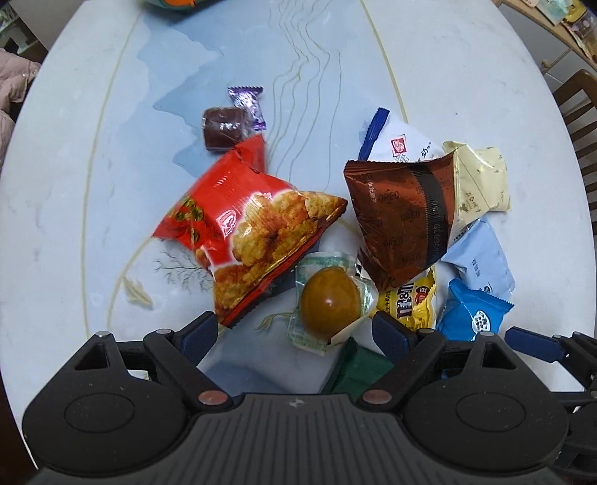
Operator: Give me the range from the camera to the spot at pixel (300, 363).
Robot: 19 cm
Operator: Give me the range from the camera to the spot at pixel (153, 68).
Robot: 21 cm
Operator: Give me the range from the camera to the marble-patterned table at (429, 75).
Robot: 23 cm
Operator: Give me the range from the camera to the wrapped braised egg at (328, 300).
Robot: 17 cm
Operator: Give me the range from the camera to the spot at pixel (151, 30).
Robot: 22 cm
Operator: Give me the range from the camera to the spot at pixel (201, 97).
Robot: 21 cm
